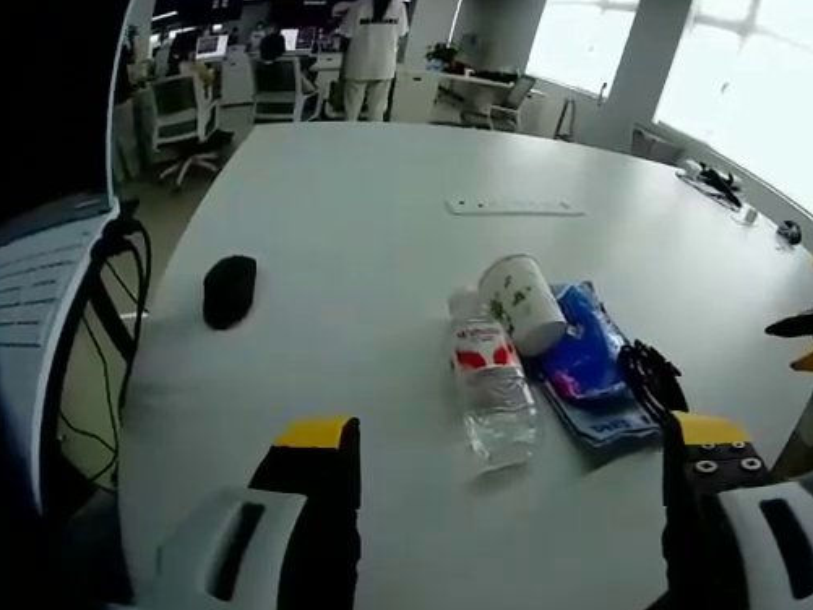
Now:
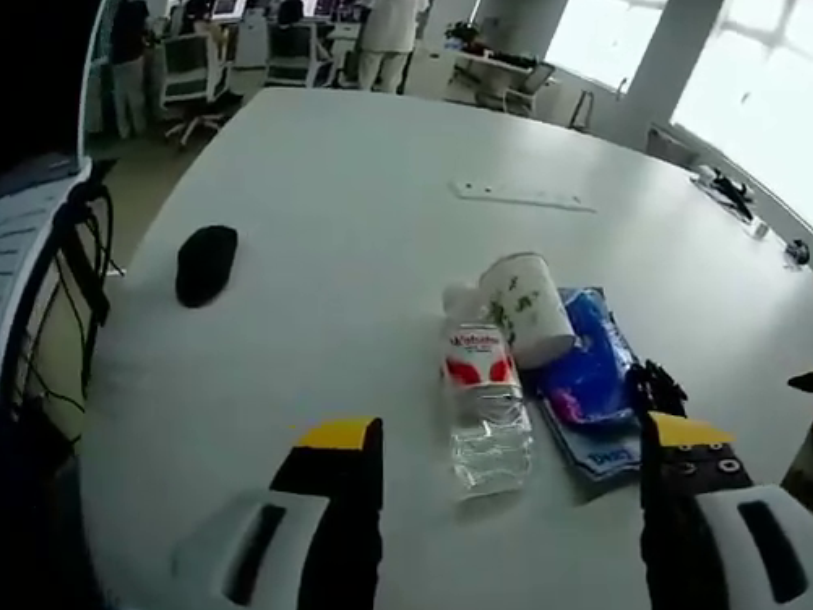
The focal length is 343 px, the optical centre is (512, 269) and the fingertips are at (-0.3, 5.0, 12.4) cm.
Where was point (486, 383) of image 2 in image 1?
[491, 366]
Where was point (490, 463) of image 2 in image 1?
[501, 438]
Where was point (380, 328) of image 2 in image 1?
[393, 333]
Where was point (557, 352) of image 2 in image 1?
[552, 339]
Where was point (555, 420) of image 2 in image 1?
[557, 399]
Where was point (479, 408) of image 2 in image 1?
[487, 387]
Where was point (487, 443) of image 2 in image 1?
[497, 420]
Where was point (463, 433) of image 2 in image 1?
[475, 414]
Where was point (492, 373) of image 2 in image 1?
[495, 358]
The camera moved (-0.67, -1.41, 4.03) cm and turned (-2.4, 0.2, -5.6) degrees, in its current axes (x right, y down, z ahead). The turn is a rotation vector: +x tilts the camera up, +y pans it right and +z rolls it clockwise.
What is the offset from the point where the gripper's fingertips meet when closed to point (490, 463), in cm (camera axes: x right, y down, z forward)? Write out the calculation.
Same point in image 1: (501, 438)
Lens distortion: too large to triangulate
Estimated depth ≈ 20.7 cm
Right of the camera ≈ -1.5 cm
Down from the camera ≈ 13.2 cm
From the fingertips = (right, down, depth) - fingertips = (-1.5, 13.2, 20.7) - (-0.3, 5.0, 12.4) = (-1.2, 8.2, 8.3) cm
Between the fingers? no
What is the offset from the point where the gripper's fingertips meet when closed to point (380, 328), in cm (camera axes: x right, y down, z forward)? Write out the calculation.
Same point in image 1: (393, 333)
Lens distortion: small
Corrected for the turn = (393, 333) rotated by (2.4, -0.2, 5.6) degrees = (387, 306)
Shift in y = 306 - 328 = -22 px
Pixels from centre = 306 - 269 = 37 px
Depth = (focal length × move down - pixels from centre × move ahead) / shift = (343 × (-1.41) - 37 × 4.03) / (-22) = (-483.63 - 149.11) / (-22) = -632.74 / (-22) = 28.8 cm
Right of the camera ≈ -11.8 cm
Down from the camera ≈ 5.3 cm
From the fingertips = (right, down, depth) - fingertips = (-11.8, 5.3, 28.8) - (-0.3, 5.0, 12.4) = (-11.5, 0.3, 16.4) cm
Between the fingers? no
